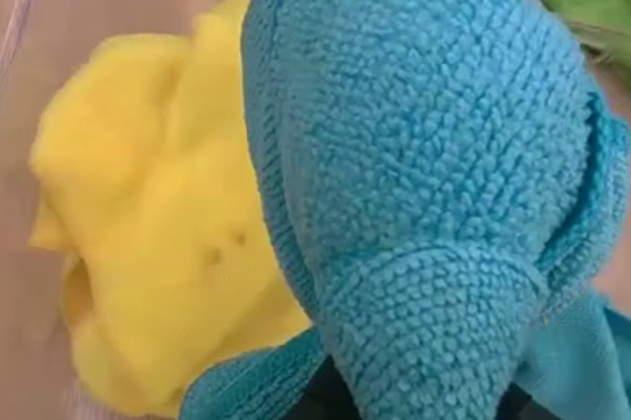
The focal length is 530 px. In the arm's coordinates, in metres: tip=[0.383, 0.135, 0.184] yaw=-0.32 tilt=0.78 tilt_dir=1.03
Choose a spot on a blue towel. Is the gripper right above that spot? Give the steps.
Blue towel: pixel (440, 141)
Going straight down, the gripper lands at: (406, 345)
Gap right in the picture: about -0.009 m, ignoring height (the point only appears right of the landing spot because of the viewpoint)
Gap up in the picture: about 0.016 m
Picture right, in the arm's axes = (cos(yaw), sin(yaw)) = (cos(-0.32), sin(-0.32)) = (0.949, -0.315)
Picture up, in the arm's axes = (-sin(yaw), cos(yaw)) = (0.315, 0.949)
Move = gap right * picture right + gap up * picture up = -0.009 * (0.949, -0.315) + 0.016 * (0.315, 0.949) = (-0.004, 0.018) m
Goal = tip + move = (0.383, 0.135) + (-0.004, 0.018) = (0.379, 0.153) m
Length of the move = sqrt((-0.004)^2 + 0.018^2) = 0.018 m
Lined up (within 0.02 m)? 0.018 < 0.02, so yes
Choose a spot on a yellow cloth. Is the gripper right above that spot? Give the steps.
Yellow cloth: pixel (179, 301)
Going straight down, the gripper lands at: (406, 345)
Gap right in the picture: about -0.060 m
Gap up in the picture: about 0.037 m
Picture right, in the arm's axes = (cos(yaw), sin(yaw)) = (cos(-0.32), sin(-0.32)) = (0.949, -0.315)
Picture up, in the arm's axes = (-sin(yaw), cos(yaw)) = (0.315, 0.949)
Move = gap right * picture right + gap up * picture up = -0.060 * (0.949, -0.315) + 0.037 * (0.315, 0.949) = (-0.045, 0.054) m
Goal = tip + move = (0.383, 0.135) + (-0.045, 0.054) = (0.338, 0.189) m
Length of the move = sqrt((-0.045)^2 + 0.054^2) = 0.070 m
Lined up (within 0.02 m)? 0.070 >= 0.02, so no
